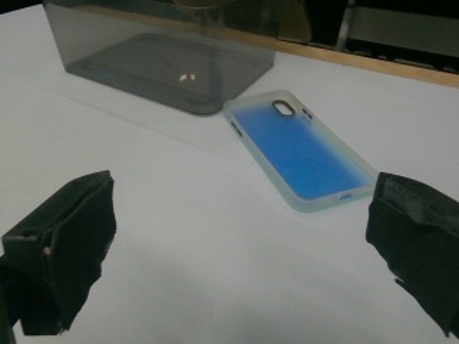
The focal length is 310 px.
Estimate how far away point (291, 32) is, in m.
0.470
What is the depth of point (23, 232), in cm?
6.1
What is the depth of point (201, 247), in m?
0.192
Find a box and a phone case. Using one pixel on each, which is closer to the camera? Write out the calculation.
Box: pixel (178, 53), depth ≈ 27.2 cm
Phone case: pixel (322, 177), depth ≈ 23.7 cm
Depths: 23.7 < 27.2
Closer to the camera: phone case
